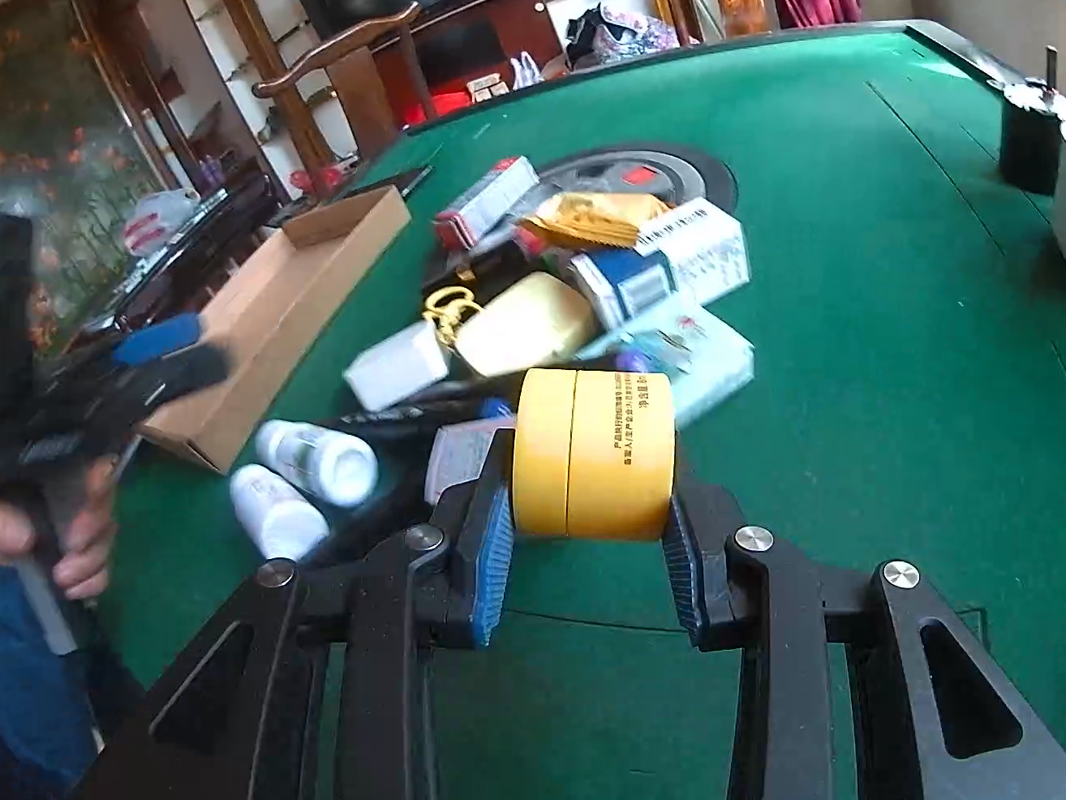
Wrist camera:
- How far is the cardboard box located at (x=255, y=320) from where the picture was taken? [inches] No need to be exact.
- Approximately 16 in
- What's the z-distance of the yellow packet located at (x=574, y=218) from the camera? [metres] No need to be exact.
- Approximately 0.24 m
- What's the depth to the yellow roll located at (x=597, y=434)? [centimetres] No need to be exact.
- Approximately 10 cm
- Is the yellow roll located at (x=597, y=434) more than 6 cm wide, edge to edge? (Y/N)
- N
